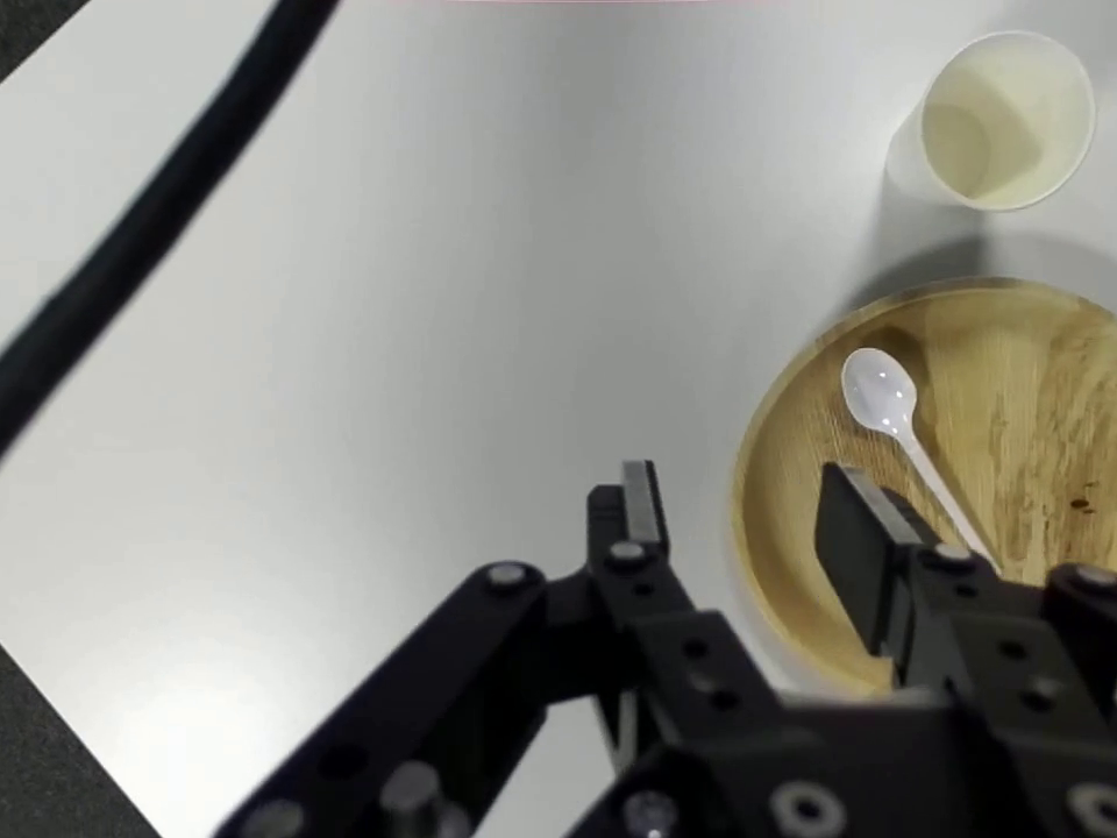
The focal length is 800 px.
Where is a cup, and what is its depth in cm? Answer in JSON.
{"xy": [991, 143], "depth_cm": 43.9}
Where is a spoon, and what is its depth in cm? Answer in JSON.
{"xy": [877, 382], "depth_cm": 46.2}
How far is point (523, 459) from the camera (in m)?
0.49
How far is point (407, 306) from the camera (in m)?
0.48
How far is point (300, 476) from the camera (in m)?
0.50
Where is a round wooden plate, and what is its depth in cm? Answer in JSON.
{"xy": [1053, 428], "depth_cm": 46.1}
